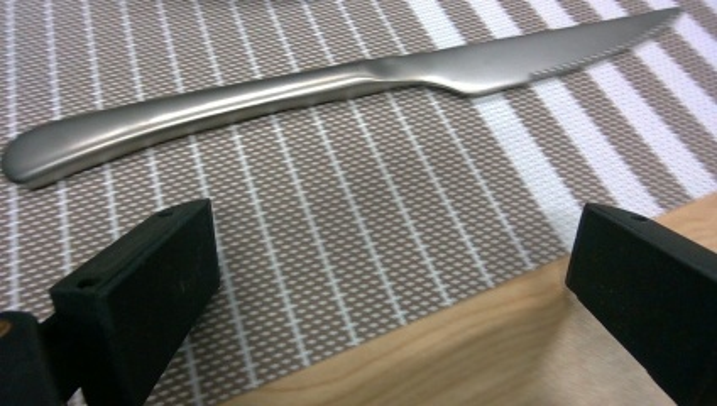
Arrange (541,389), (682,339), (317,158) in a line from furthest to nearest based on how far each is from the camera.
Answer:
(317,158)
(541,389)
(682,339)

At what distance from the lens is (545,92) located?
0.404 feet

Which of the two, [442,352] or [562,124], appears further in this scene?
[562,124]

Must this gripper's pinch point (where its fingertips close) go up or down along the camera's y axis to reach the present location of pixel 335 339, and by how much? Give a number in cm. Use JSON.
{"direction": "down", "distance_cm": 2.7}

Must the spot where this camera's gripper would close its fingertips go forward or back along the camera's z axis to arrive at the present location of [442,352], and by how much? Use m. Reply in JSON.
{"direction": "back", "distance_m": 0.023}

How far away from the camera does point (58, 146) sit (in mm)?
100

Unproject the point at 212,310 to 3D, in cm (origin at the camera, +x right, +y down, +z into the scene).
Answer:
(-3.6, 2.7, 9.1)

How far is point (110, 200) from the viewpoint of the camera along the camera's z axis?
0.102 meters

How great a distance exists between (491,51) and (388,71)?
37 mm

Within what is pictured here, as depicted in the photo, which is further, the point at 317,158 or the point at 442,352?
the point at 317,158

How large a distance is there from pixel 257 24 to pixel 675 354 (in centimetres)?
14.5

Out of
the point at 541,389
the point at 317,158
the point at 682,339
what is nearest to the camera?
the point at 682,339

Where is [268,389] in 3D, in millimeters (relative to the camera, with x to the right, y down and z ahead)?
(-21, 44, 85)

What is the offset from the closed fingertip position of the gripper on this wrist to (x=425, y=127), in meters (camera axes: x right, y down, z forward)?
(0.011, -0.030, 0.003)

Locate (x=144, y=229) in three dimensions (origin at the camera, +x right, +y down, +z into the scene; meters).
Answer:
(-0.041, 0.005, 0.071)

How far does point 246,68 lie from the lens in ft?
0.404

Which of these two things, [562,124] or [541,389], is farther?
[562,124]

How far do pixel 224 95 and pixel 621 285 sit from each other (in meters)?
0.111

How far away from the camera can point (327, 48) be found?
12.8 cm

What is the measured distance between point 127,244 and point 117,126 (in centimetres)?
5.6

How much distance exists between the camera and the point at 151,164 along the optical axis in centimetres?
10.7

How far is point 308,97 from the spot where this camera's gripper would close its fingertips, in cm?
4.7

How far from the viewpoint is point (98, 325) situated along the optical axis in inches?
2.09

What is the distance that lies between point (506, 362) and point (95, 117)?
5.10 inches

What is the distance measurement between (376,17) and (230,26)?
0.174ft

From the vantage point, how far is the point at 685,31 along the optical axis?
13.8 cm

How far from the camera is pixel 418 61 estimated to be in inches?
4.70
